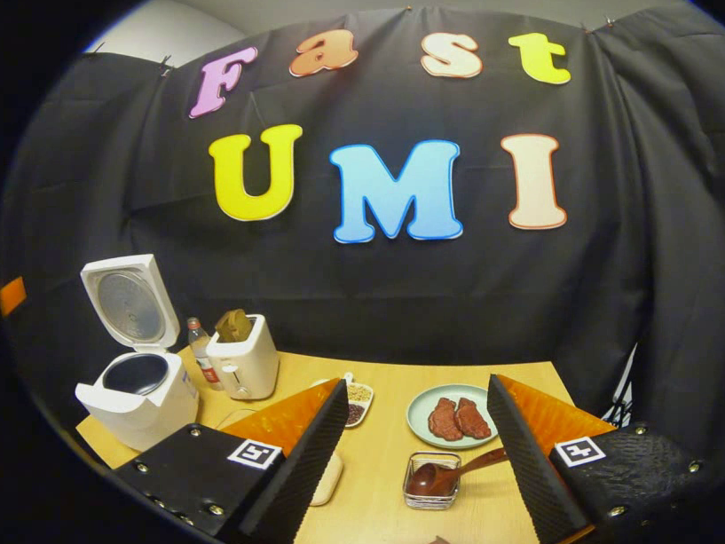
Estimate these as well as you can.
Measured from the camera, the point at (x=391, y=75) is 65 centimeters away.
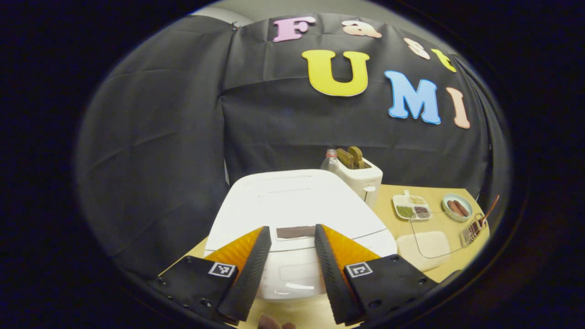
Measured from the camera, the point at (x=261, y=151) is 81 centimeters away.
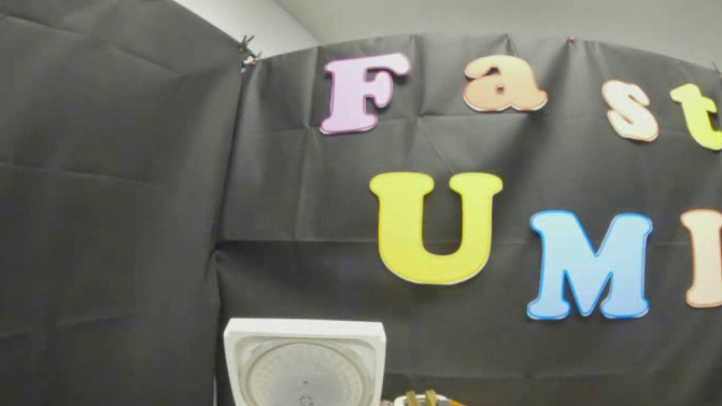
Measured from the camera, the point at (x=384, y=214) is 97 centimeters away.
